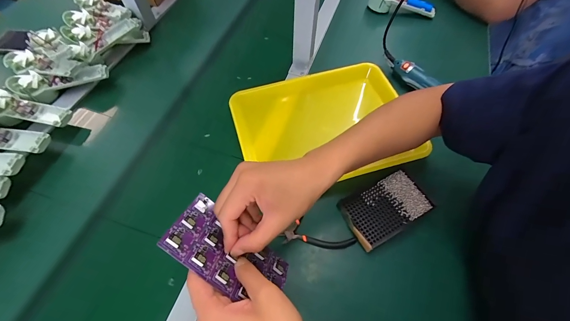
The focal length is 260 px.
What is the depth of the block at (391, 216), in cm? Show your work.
Edges: (350, 229), (417, 185)
Actual size ≈ 13.4 cm
Apparent size = √((417 − 350)² + (229 − 185)²) = 80 px
Depth = focal length × actual size ÷ apparent size = 260 × 13.4 ÷ 80 = 43.5 cm
